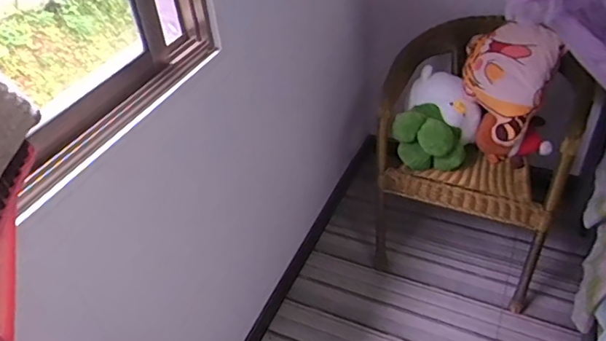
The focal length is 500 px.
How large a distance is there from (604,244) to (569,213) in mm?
510

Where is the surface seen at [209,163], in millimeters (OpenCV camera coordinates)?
(-364, -27, 1963)

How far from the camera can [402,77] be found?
5.357 ft

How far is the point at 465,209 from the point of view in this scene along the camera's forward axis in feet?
5.03

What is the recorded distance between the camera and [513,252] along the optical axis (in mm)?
1759

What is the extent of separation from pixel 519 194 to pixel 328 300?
690 mm

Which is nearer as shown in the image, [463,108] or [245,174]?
[463,108]

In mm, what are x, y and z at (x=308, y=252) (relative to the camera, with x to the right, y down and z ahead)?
(20, 300, 1847)

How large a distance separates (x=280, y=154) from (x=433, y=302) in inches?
31.84

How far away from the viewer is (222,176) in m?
1.97

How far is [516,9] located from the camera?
1156 millimetres

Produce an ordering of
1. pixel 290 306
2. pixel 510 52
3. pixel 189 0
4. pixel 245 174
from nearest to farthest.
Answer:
pixel 189 0
pixel 510 52
pixel 290 306
pixel 245 174

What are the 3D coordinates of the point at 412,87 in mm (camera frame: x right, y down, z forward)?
(350, -266, 1609)

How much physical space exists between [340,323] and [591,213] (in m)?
0.80

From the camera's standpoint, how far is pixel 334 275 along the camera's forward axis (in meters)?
1.76

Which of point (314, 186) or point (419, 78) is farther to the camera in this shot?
point (314, 186)

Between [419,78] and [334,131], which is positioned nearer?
[419,78]

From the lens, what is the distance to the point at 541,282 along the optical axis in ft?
5.46

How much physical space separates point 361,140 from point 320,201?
0.31 metres

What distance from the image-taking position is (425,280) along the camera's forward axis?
67.54 inches

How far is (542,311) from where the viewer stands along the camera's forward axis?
157.9 cm

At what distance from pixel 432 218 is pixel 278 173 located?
619 millimetres

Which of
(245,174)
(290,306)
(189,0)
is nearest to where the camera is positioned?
(189,0)
